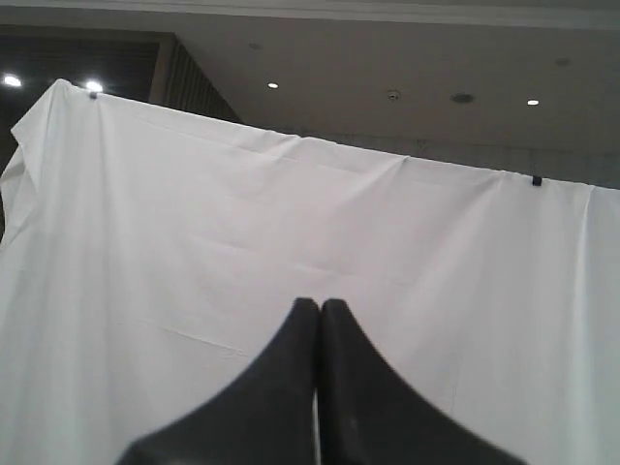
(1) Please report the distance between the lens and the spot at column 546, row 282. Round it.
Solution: Approx. 114 centimetres
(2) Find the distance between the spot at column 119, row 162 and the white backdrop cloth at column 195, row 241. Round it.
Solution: Approx. 31 centimetres
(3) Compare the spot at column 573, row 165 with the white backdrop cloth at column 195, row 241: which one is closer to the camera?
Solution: The white backdrop cloth at column 195, row 241
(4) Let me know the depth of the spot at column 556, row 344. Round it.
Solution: Approx. 110 centimetres
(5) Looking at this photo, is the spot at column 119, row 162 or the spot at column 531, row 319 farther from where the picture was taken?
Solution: The spot at column 119, row 162
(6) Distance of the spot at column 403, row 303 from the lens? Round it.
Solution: Approx. 116 centimetres
